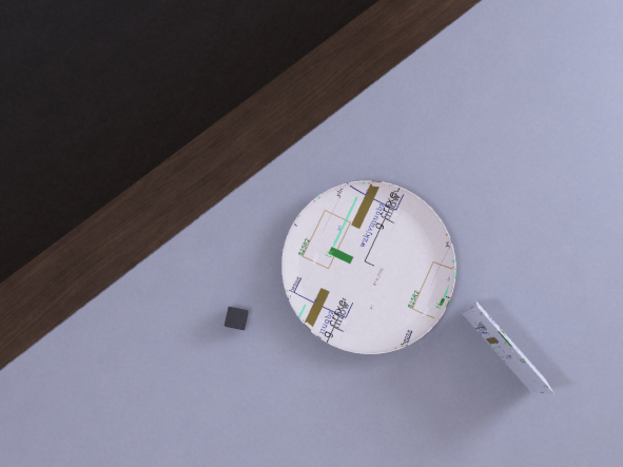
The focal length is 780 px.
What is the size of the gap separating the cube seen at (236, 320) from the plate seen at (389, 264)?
5.2 cm
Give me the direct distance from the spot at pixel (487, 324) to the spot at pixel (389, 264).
14.9 cm
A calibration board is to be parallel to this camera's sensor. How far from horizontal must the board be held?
10 deg
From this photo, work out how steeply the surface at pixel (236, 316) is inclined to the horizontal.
0 deg
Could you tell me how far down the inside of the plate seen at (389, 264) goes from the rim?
1.7 cm
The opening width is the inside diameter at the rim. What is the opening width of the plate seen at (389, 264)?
21.7 cm
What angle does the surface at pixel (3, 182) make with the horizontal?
90 deg
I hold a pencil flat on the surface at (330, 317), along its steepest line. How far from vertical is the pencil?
89 deg
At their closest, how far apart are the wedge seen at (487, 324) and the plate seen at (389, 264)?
2.3 cm
